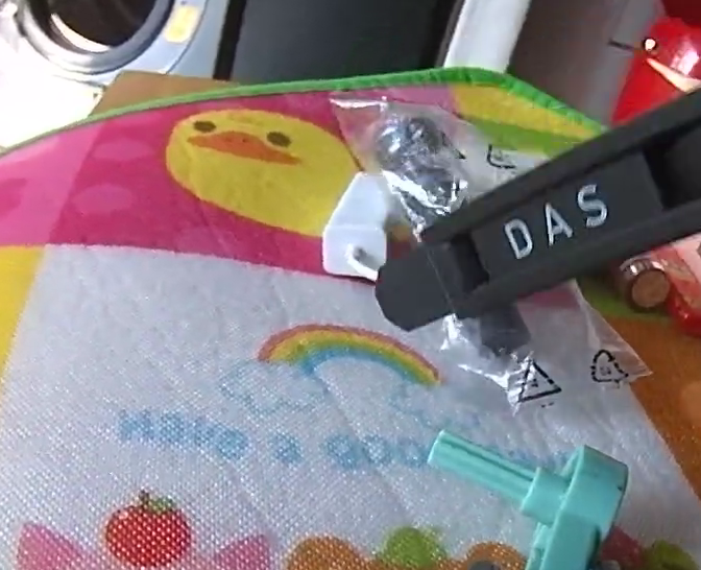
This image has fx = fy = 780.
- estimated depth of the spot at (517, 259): 12.7 centimeters
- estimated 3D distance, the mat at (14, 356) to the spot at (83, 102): 131.8 centimeters
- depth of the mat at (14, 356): 19.3 centimeters
